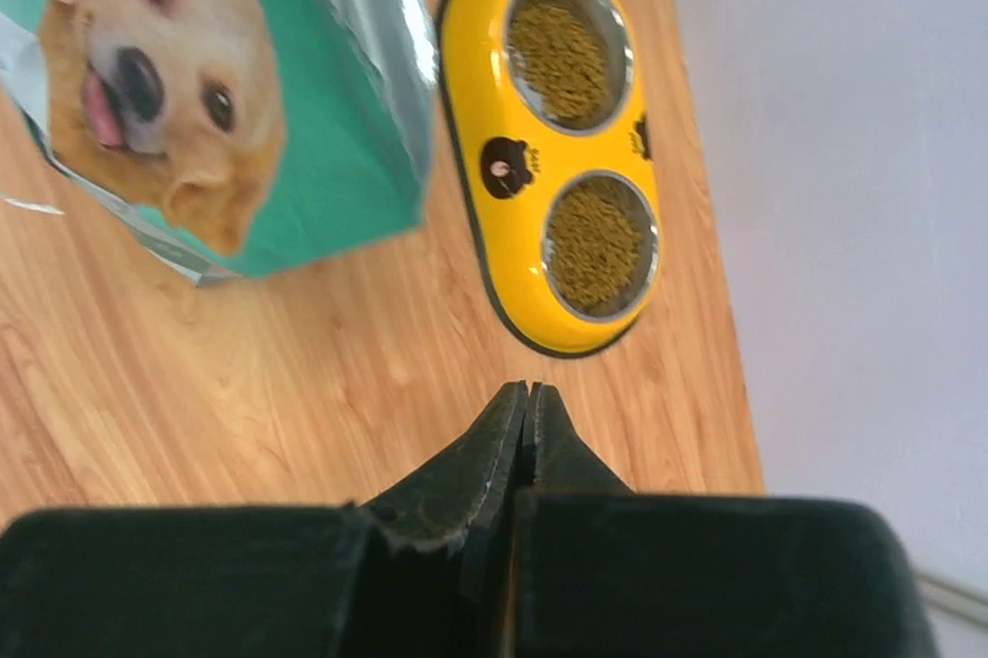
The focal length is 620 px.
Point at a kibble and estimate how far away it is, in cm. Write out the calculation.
Location: (592, 235)
Opposite edges: (594, 179), (594, 314)
Apparent span = 314 - 179 = 135 px
Real span ≈ 12.7 cm
Distance = focal length × real span / apparent span = 620 × 12.7 / 135 = 58.3 cm
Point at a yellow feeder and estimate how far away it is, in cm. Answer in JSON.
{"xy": [524, 154], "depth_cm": 51.3}
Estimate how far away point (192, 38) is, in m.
0.176
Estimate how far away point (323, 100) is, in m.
0.162
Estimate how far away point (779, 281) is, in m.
0.676
